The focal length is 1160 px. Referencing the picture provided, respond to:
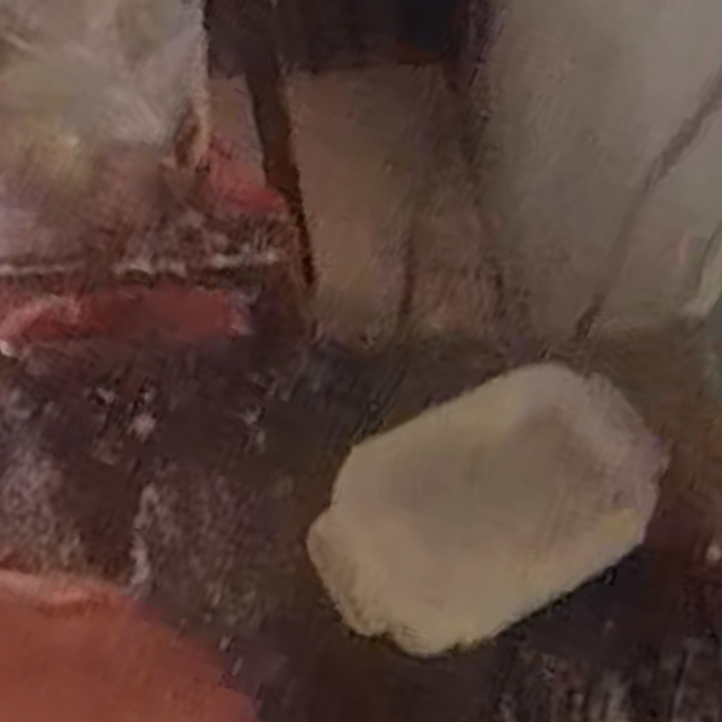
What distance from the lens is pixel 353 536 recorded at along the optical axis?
49.5 centimetres

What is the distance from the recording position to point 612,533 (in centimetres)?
50.6

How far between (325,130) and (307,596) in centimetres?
67.2

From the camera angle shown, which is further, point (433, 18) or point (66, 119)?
point (433, 18)

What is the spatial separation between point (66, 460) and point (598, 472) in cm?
24.8

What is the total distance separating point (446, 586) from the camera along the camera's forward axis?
1.608ft

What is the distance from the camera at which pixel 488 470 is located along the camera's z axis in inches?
20.38

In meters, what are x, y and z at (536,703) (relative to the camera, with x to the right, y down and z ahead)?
(0.074, 0.144, 0.502)

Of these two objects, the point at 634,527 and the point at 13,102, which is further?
the point at 634,527

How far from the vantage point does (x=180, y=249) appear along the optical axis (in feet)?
1.81

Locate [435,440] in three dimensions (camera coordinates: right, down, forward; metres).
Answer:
(0.033, 0.035, 0.525)

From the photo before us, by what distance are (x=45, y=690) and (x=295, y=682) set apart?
133 millimetres

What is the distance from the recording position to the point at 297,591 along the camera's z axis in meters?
0.53

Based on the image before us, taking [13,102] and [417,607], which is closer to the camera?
[13,102]

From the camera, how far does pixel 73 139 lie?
0.46 m

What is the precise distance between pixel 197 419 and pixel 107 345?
0.06 m

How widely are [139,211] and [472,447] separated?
0.19 m

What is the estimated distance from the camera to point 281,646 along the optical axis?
20.37 inches

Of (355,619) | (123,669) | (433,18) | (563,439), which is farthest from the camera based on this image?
(433,18)

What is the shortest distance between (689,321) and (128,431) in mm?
304

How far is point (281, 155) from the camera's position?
2.894 feet

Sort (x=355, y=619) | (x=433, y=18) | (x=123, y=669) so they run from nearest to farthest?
(x=123, y=669) < (x=355, y=619) < (x=433, y=18)

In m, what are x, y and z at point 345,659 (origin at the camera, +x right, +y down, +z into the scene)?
(-0.007, 0.129, 0.515)
